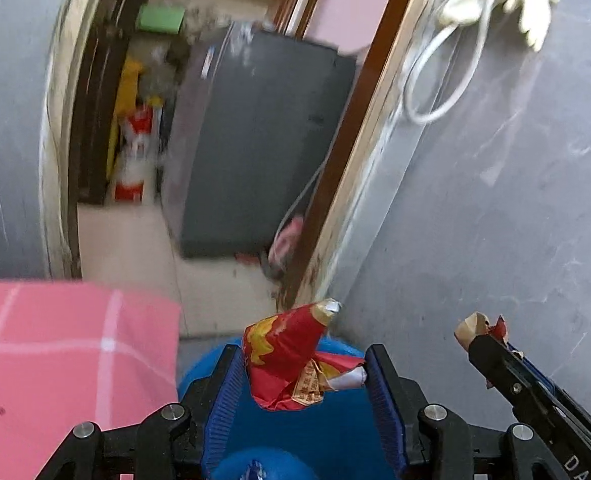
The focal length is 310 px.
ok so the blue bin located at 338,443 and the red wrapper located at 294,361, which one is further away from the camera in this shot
the blue bin
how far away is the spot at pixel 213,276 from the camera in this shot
107.7 centimetres
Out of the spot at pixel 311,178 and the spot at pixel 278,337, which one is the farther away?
the spot at pixel 311,178
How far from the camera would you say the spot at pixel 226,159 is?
95.9 centimetres
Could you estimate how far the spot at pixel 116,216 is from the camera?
121.4 centimetres
